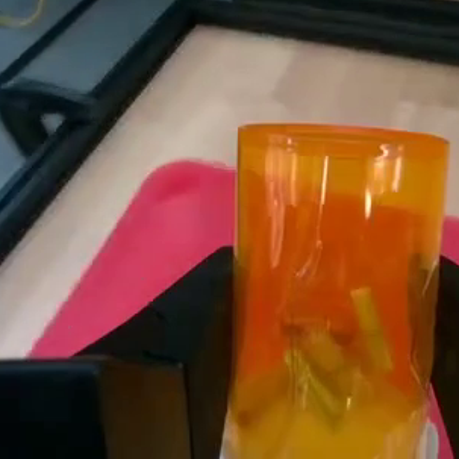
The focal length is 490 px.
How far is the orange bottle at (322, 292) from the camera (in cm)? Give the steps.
Actual span ≈ 3.6 cm
Opposite edges: (236, 289), (435, 298)
Apparent span = √((435 - 236)² + (298 - 289)²) = 199 px
Depth = focal length · actual span / apparent span = 490 · 3.6 / 199 = 8.9 cm
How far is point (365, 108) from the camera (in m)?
0.358
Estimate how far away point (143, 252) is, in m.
0.232
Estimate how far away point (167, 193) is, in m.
0.241
